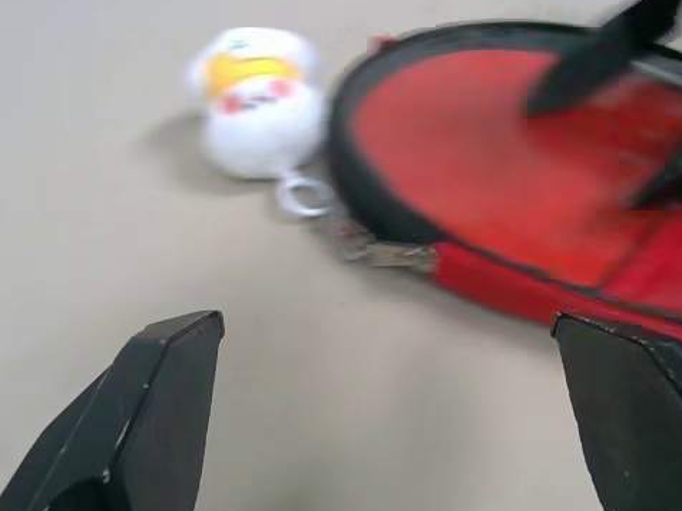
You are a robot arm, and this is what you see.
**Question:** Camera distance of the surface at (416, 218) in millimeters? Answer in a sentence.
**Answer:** I'd say 182 mm.

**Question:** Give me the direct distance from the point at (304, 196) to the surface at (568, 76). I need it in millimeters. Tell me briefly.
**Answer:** Looks like 118 mm.

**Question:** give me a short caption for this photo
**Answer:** red and black pouch with a white charm

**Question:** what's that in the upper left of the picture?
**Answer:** a small white charm with a face

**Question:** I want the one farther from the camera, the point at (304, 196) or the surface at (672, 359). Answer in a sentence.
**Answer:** I think the point at (304, 196).

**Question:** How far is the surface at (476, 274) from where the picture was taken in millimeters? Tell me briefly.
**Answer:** Depth: 168 mm.

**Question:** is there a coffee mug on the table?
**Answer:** no, there's no coffee mug in view.

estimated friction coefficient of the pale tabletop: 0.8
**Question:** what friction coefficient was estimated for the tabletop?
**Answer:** 0.8

